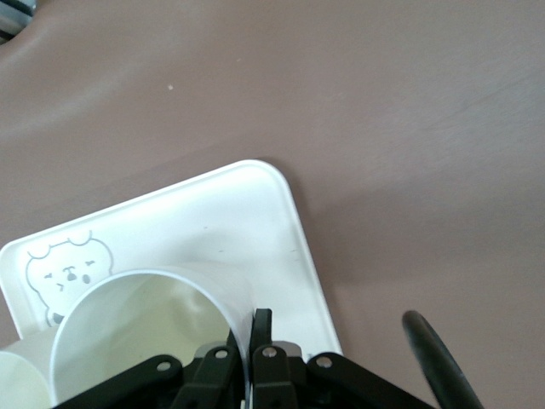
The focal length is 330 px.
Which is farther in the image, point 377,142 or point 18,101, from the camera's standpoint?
point 18,101

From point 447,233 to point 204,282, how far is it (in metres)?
0.20

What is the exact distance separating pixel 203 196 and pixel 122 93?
120 mm

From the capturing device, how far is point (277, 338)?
0.29 metres

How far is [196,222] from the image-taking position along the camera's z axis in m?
0.29

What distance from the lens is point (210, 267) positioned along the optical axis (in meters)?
0.24

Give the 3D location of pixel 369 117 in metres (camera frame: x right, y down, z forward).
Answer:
(0.074, -0.070, 0.259)

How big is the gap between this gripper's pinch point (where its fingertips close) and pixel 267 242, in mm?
122

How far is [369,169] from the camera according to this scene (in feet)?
0.86

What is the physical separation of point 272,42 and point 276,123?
0.07 m

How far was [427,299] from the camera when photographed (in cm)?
26.5

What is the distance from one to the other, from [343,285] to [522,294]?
0.14m

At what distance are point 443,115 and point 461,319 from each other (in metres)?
0.16

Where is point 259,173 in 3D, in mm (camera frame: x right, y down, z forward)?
(-13, -27, 274)

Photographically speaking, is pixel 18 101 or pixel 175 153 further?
pixel 18 101

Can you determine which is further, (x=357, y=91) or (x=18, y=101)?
(x=18, y=101)

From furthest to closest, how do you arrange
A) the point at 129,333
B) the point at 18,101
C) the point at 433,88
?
the point at 18,101 > the point at 433,88 > the point at 129,333

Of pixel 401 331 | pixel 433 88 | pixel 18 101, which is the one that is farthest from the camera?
pixel 18 101

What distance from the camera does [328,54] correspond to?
0.26 meters

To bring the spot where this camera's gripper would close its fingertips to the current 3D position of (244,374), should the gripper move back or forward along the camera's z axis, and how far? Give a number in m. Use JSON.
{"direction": "back", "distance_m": 0.035}

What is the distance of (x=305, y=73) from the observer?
26.4cm

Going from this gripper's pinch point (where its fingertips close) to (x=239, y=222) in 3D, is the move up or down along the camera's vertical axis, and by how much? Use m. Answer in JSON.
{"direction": "up", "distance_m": 0.045}

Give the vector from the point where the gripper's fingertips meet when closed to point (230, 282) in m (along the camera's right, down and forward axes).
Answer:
(-0.016, -0.013, 0.036)

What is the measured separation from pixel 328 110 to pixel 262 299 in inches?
6.66

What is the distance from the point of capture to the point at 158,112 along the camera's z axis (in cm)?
29.1

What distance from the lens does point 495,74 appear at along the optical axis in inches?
9.41

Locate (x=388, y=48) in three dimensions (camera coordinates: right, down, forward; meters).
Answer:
(0.087, -0.120, 0.251)
